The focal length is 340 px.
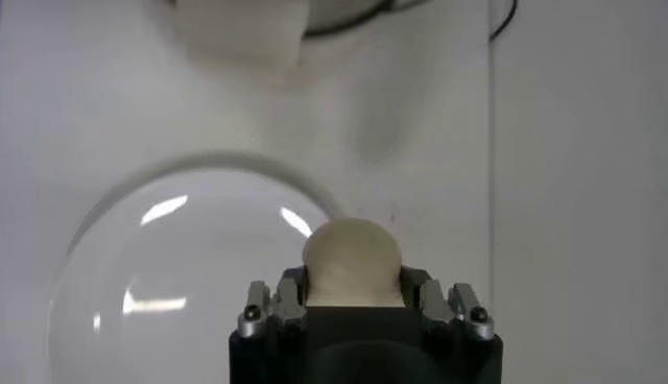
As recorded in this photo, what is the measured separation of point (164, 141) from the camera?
1.219 ft

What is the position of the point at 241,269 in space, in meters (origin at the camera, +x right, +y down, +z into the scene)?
(-0.108, 0.085, 0.381)

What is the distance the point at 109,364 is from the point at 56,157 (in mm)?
217

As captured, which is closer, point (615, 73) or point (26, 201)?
point (26, 201)

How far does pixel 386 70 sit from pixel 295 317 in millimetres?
371

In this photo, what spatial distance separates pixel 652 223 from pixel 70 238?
79.2 centimetres

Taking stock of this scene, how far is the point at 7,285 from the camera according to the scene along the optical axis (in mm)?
331

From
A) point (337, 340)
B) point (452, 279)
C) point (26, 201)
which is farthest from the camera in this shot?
point (452, 279)

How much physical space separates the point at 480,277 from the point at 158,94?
45.4cm

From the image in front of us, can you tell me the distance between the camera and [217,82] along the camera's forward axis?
0.388 meters

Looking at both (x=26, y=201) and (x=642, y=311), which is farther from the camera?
(x=642, y=311)

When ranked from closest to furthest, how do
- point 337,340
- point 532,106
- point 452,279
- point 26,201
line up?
1. point 337,340
2. point 26,201
3. point 452,279
4. point 532,106

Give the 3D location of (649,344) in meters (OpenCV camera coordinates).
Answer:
(0.475, 0.230, 0.518)

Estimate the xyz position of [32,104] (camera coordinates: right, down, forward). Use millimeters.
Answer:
(-310, -90, 344)

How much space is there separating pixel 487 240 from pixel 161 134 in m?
0.426

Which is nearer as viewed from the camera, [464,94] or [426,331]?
[426,331]

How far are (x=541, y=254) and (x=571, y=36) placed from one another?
334 mm

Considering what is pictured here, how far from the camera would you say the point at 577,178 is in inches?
19.81

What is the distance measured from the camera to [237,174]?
370 mm

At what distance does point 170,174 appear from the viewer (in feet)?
1.153

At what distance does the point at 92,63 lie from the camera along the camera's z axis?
0.359 metres

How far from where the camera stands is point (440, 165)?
449 millimetres

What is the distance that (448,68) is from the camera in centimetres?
46.0
